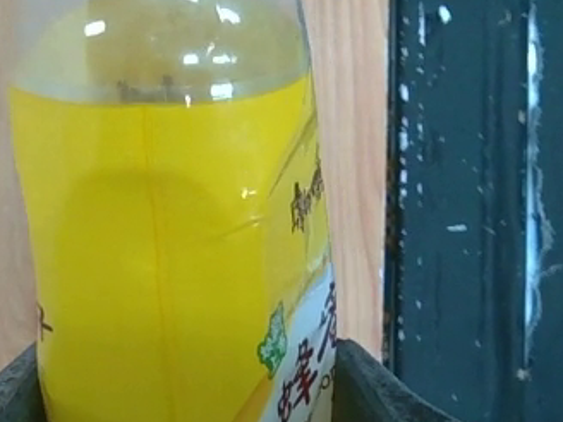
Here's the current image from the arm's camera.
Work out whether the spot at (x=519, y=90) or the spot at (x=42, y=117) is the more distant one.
Measured from the camera, the farther of the spot at (x=519, y=90) and the spot at (x=42, y=117) is the spot at (x=519, y=90).
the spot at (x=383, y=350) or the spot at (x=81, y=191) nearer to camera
Of the two, the spot at (x=383, y=350) and the spot at (x=81, y=191), the one nearest the camera is the spot at (x=81, y=191).
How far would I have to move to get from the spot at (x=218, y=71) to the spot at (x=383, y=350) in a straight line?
From the spot at (x=218, y=71) to the spot at (x=383, y=350) it is 29.7 cm.
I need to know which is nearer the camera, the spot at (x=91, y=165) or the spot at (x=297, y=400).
Of the spot at (x=91, y=165) and the spot at (x=297, y=400), the lower depth value goes to the spot at (x=91, y=165).
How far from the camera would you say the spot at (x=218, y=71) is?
The spot at (x=218, y=71) sits 9.3 cm from the camera.
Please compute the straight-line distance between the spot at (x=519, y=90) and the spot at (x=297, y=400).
As the crow flies, the spot at (x=519, y=90) to the spot at (x=297, y=400) is 30.0 cm.
